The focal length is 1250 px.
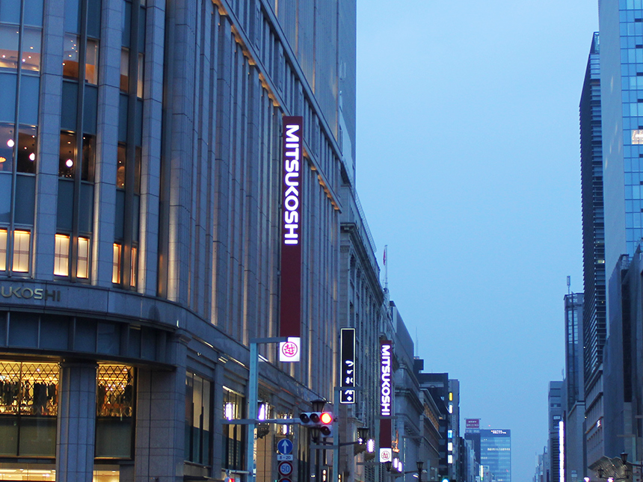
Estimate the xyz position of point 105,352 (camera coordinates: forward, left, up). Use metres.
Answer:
(48.38, 8.32, -4.29)

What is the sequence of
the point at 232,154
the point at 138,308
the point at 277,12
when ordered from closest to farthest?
1. the point at 138,308
2. the point at 232,154
3. the point at 277,12

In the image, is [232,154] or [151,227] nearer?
[151,227]

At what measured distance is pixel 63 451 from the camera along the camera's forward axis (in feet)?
156

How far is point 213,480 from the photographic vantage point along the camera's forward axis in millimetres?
58861

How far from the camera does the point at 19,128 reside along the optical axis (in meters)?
47.9

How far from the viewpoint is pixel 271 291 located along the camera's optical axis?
7264 centimetres

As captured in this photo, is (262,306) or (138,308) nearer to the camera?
(138,308)

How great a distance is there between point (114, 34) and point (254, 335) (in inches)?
878

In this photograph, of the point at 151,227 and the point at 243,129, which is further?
the point at 243,129

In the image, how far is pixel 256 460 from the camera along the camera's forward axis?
6817cm

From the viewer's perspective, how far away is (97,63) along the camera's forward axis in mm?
50137

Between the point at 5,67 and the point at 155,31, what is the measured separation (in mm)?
7009

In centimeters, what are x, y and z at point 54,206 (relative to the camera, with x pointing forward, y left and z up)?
(4775, 1015, 131)

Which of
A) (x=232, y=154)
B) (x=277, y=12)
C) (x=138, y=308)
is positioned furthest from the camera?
(x=277, y=12)

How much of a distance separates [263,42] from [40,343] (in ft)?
97.9

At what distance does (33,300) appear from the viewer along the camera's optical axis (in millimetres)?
46606

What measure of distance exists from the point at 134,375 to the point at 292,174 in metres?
22.4

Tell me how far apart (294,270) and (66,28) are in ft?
79.2

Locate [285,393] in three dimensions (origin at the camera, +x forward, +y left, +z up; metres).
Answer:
(75.53, 2.15, -9.18)

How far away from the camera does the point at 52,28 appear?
48765mm

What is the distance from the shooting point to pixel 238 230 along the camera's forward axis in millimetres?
64452

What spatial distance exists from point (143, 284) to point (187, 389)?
6565 mm
